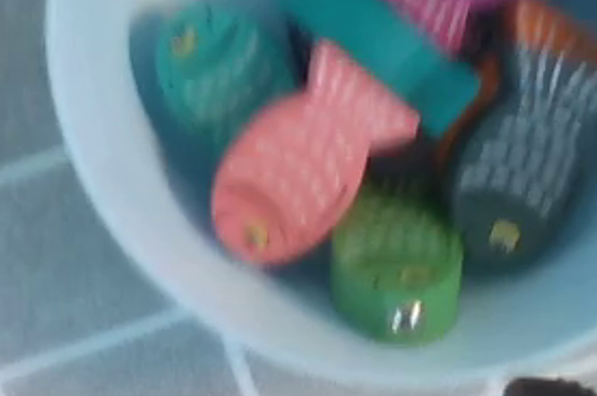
Q: To put the green fish at (397,255) dead centre, is aiming the camera a bit more to the right the correct fix?
A: yes
Q: Were the pink fish at (287,179) and the green fish at (397,255) swapped, would the camera then see the pink fish at (287,179) to the left or right of the green fish at (397,255)?
A: right
